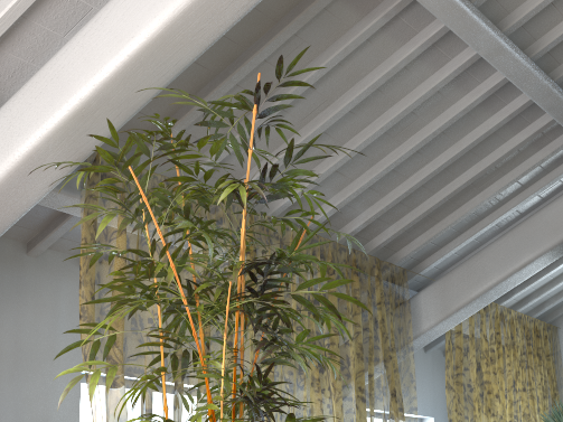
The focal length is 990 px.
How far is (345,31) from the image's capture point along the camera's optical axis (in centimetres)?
525

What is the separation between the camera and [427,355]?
9785 millimetres

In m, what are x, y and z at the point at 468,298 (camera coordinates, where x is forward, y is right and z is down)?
(7.58, 1.42, 0.67)

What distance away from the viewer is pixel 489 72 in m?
6.13

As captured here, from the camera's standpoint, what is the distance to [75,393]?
5797mm

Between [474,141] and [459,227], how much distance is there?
133cm

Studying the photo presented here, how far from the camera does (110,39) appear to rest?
395 centimetres

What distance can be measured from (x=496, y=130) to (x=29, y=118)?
3.64 m

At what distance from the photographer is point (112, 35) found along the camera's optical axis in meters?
3.95

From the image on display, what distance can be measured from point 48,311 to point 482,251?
11.3 feet

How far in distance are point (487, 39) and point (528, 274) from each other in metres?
2.74

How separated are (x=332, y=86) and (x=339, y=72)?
0.38 ft

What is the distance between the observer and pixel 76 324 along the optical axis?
5898mm

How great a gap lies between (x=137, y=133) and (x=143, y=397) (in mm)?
1142

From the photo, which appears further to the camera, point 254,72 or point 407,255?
point 407,255

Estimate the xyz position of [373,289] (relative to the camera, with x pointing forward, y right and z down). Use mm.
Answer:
(11595, 1070, 917)

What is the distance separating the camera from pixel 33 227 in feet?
18.3

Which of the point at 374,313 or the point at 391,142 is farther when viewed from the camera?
the point at 374,313

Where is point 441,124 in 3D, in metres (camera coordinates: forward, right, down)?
(6.30, 1.01, -0.54)

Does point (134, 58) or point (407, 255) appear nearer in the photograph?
point (134, 58)

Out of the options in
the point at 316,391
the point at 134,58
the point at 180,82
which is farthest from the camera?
the point at 316,391

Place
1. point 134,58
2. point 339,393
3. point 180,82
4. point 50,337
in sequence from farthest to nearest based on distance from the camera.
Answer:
point 339,393
point 50,337
point 180,82
point 134,58

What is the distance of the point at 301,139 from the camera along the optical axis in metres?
5.81
